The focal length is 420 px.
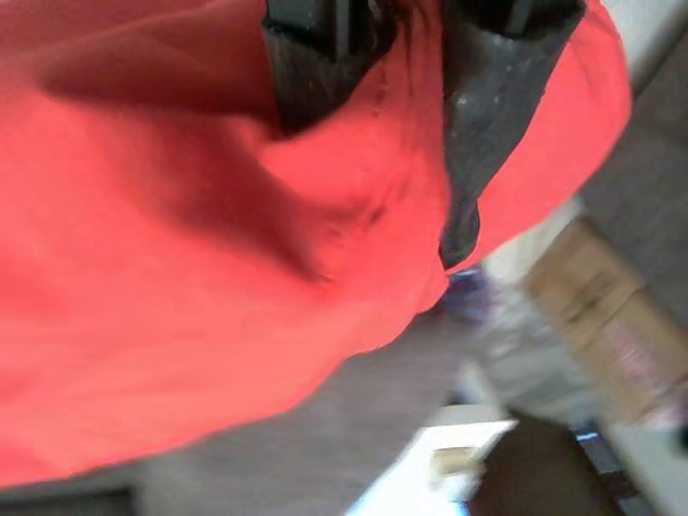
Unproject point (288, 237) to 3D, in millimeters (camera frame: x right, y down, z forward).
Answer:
(-8, -4, 61)

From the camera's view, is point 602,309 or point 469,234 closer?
point 469,234

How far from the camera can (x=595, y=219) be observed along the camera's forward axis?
2.662ft

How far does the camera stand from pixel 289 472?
15.83 inches

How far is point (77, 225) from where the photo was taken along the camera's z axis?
2.47 inches

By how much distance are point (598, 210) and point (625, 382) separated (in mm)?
366

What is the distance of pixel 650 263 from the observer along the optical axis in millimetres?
751

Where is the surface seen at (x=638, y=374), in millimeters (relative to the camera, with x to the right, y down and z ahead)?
(589, 225, 849)

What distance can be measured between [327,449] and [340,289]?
0.358 meters

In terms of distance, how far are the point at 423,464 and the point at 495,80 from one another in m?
1.027

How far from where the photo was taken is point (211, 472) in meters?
0.432

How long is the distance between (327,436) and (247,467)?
9.6 centimetres

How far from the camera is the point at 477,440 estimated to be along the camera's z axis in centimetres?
94.1

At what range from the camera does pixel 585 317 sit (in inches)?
37.68

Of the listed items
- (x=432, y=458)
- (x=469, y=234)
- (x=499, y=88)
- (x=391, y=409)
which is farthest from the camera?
(x=432, y=458)

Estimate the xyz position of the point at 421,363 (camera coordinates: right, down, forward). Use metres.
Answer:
(0.062, 0.083, 0.351)

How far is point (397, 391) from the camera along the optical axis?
1.160ft

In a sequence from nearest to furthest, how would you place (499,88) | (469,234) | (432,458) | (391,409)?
(499,88), (469,234), (391,409), (432,458)

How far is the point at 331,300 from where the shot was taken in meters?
0.065

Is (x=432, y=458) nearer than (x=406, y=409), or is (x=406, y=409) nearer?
(x=406, y=409)

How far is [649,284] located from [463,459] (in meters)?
0.519

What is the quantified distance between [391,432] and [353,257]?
359 millimetres

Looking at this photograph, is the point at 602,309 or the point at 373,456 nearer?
the point at 373,456
